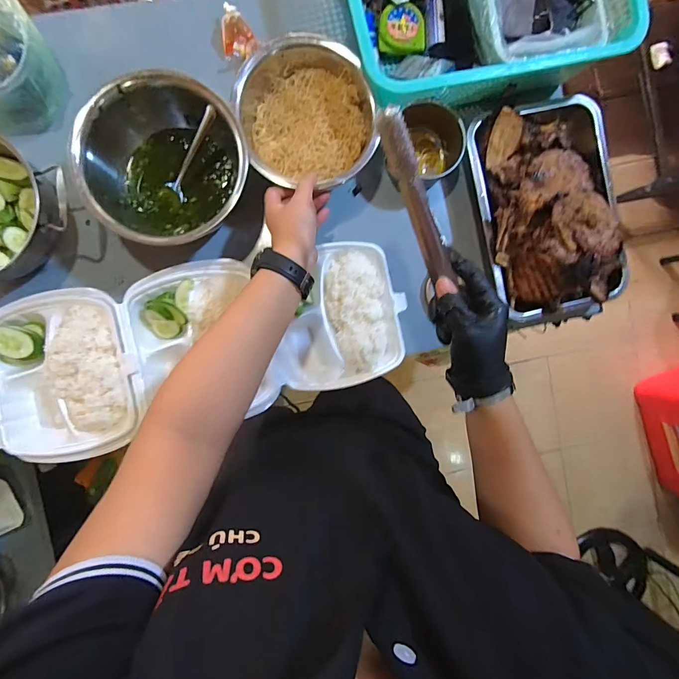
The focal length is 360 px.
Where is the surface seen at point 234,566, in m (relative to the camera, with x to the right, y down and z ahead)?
(-0.066, 0.142, 0.224)

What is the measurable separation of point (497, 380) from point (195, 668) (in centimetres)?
31.7

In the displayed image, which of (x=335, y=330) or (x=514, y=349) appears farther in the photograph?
(x=514, y=349)

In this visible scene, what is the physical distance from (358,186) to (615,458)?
1725 mm

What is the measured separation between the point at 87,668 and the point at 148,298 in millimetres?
426

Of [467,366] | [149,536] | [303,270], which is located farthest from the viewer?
[303,270]

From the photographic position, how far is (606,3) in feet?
1.60

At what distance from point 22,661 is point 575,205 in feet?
2.21

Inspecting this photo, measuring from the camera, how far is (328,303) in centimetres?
53.3

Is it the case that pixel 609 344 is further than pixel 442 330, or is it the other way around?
pixel 609 344

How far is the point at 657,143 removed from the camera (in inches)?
54.43

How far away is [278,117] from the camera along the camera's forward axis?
50.9 centimetres

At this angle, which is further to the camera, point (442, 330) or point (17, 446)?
point (17, 446)

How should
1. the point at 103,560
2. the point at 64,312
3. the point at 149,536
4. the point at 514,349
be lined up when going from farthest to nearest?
the point at 514,349 → the point at 64,312 → the point at 149,536 → the point at 103,560

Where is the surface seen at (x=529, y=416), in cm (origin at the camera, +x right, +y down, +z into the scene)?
(83.1, 33.9, 156.9)

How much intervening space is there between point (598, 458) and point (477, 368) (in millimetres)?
1651

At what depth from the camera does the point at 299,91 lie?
50.2 cm

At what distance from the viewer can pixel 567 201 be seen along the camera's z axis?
489 mm

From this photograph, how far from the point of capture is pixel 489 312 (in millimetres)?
356

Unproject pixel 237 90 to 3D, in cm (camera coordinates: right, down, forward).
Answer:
(-12.9, -31.6, 45.5)

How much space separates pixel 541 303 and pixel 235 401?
0.46 meters

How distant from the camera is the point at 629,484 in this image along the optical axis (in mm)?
1576

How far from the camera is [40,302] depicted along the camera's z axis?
484 millimetres
